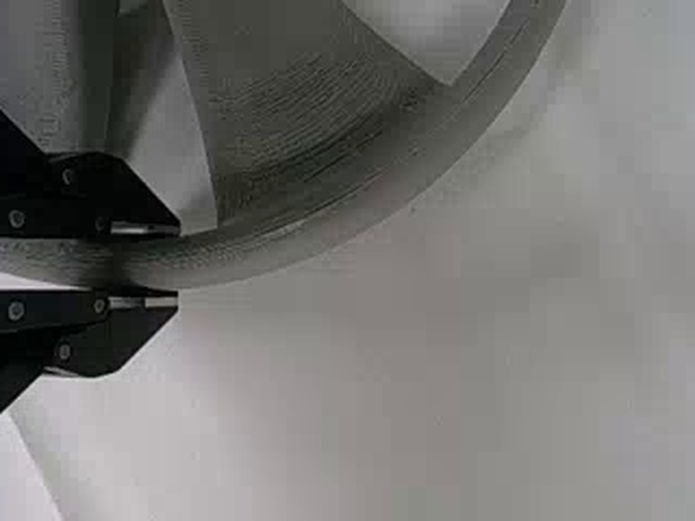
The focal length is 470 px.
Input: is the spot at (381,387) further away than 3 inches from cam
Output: Yep.
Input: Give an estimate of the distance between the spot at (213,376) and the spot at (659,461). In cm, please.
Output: Close to 17.0 centimetres.
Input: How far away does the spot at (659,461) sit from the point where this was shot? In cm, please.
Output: I'd say 16.7 centimetres.
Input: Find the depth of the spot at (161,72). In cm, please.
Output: The depth is 18.3 centimetres.
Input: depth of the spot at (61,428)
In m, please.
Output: Estimated at 0.185 metres.
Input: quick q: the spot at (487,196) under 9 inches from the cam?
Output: Yep.
